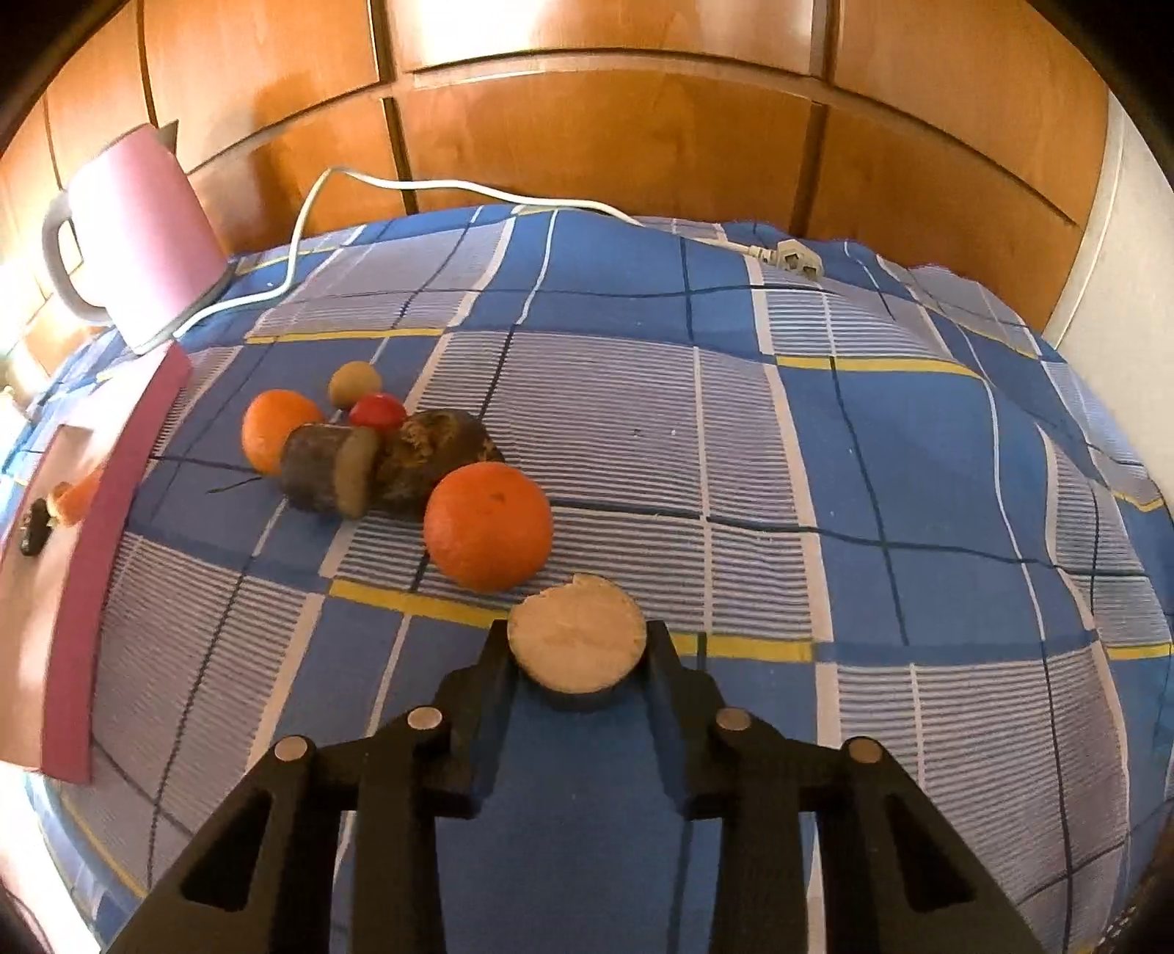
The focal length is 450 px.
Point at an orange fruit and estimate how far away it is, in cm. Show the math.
Pixel: (486, 518)
Edges: (488, 461), (488, 591)
Span in the image = 591 − 461 = 130 px
True span ≈ 3.7 cm
Depth = focal length × true span ÷ span in the image = 450 × 3.7 ÷ 130 = 12.8 cm
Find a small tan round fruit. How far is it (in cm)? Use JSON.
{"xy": [356, 379], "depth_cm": 17.9}
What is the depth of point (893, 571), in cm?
13.8
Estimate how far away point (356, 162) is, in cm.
31.3
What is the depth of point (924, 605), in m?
0.128
